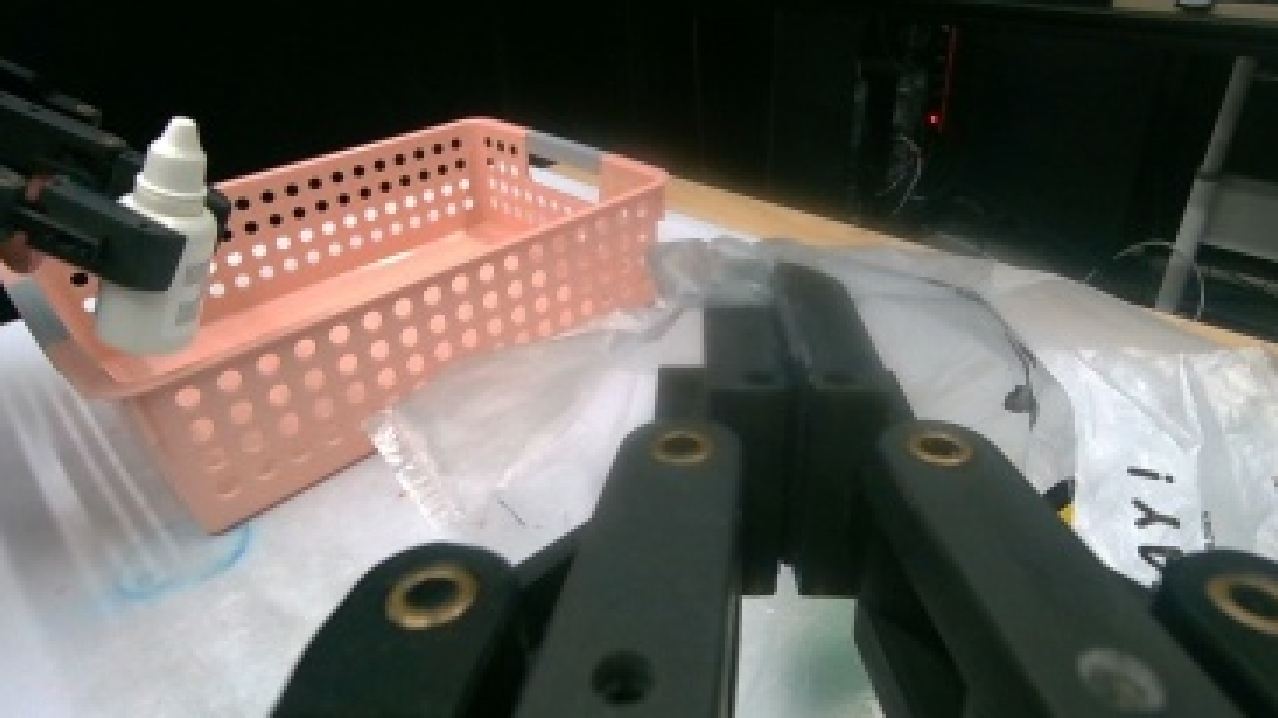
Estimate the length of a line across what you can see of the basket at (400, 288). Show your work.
Real size ≈ 27.1 cm
Edge pixels: (110, 398), (665, 193)
Apparent size = sqrt((665 - 110)^2 + (398 - 193)^2) = 592 px
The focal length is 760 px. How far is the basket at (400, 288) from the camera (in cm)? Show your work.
Distance = focal length * real size / apparent size = 760 * 27.1 / 592 = 34.8 cm
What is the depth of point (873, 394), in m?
0.081
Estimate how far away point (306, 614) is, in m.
0.281
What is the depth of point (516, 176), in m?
0.547
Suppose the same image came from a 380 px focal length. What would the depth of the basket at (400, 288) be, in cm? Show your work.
Distance = focal length * real size / apparent size = 380 * 27.1 / 592 = 17.4 cm
